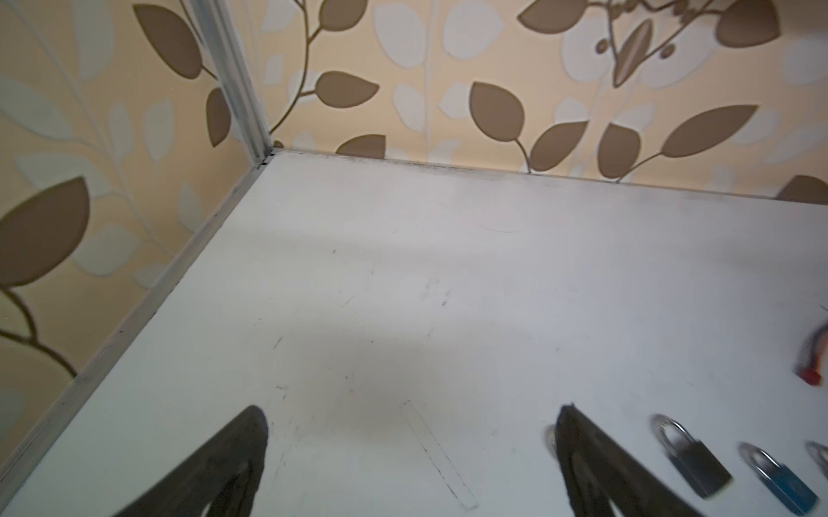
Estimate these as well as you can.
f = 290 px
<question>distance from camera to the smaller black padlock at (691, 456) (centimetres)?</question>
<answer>24.1</answer>
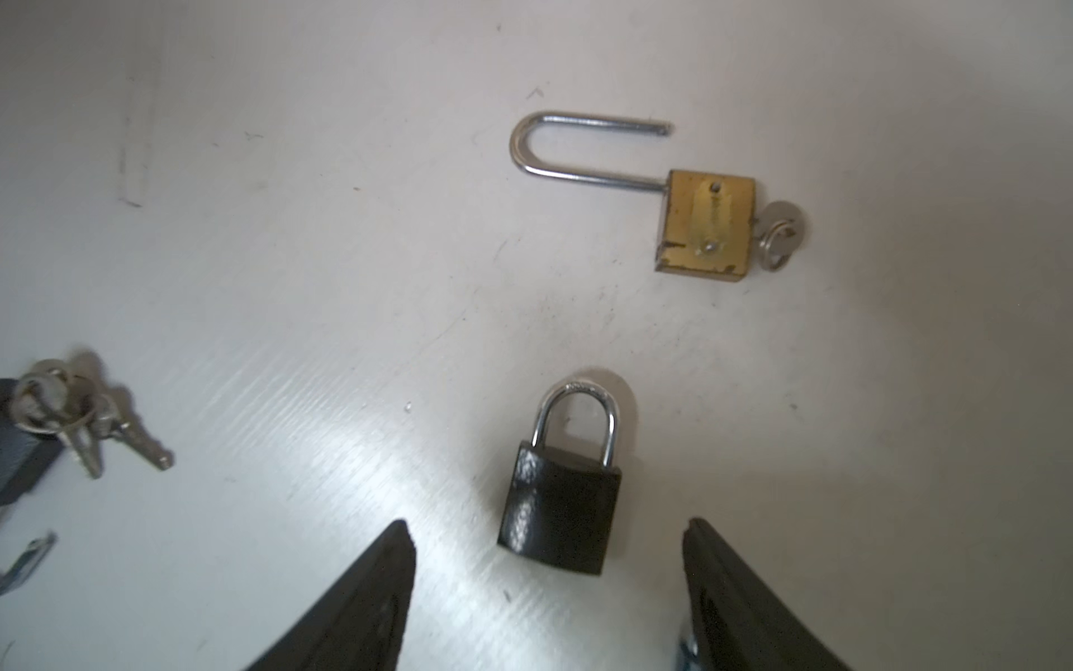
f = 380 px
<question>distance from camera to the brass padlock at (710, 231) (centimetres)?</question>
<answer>11.5</answer>
